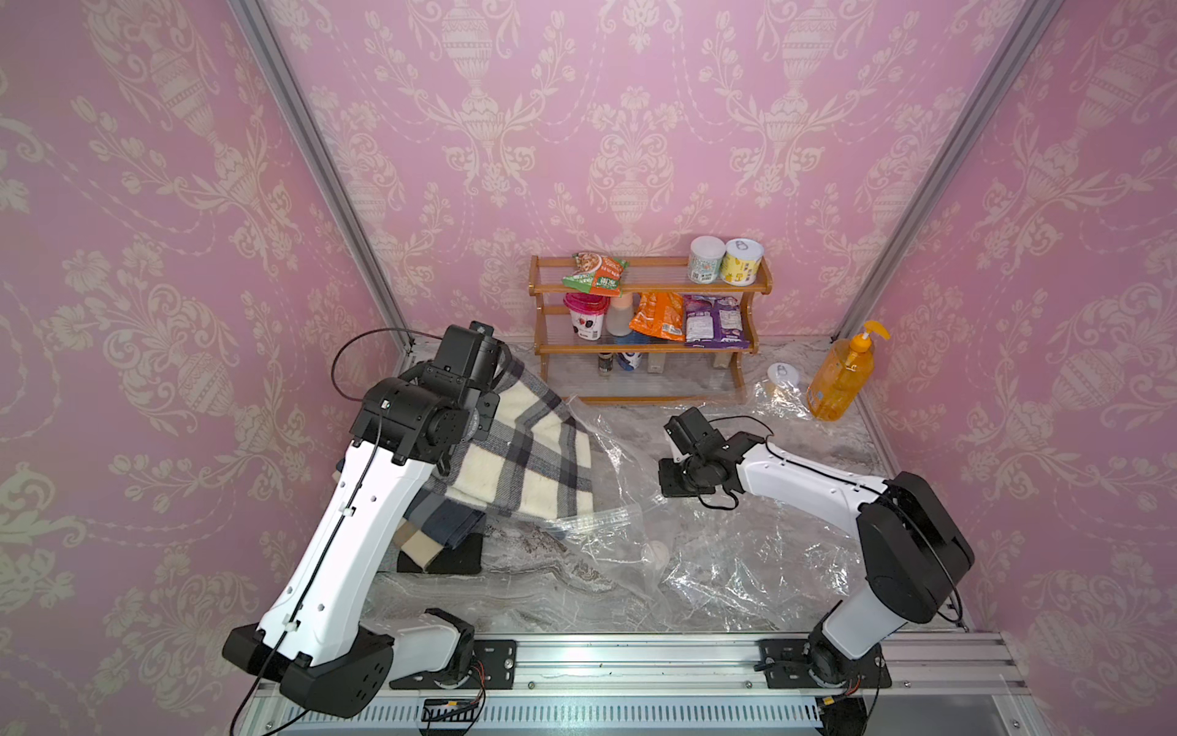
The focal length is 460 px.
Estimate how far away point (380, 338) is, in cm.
115.0
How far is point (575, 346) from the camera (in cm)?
103.4
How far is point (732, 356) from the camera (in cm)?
111.4
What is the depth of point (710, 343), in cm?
97.8
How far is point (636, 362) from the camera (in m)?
1.106
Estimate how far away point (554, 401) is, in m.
0.821
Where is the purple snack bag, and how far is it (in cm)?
(713, 321), 101.3 cm
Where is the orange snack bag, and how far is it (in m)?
(658, 314), 1.022 m
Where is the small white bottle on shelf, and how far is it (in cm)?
(620, 310), 97.8 cm
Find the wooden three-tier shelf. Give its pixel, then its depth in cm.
(604, 305), 94.2 cm
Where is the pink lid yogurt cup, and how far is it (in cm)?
(587, 311), 95.0 cm
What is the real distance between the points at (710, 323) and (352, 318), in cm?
79.7
